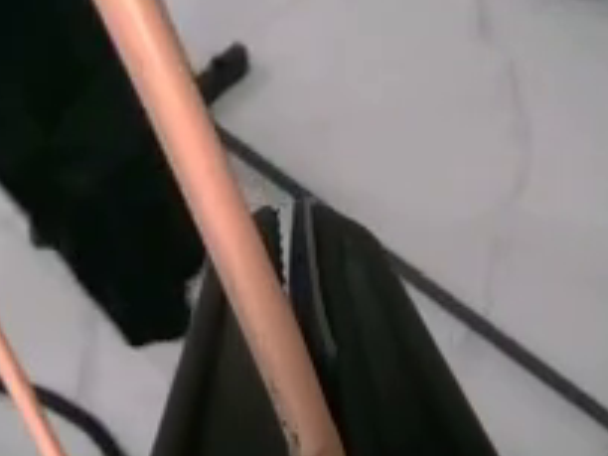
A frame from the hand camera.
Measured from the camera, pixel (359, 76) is 4.6 feet away.
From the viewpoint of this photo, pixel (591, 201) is 4.4 feet away.
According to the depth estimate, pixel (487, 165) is 4.4 feet from the camera.
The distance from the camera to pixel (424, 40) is 4.8 feet.
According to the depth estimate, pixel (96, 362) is 3.7 feet from the camera.
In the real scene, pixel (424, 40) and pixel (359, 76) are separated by 0.4 feet, point to point.
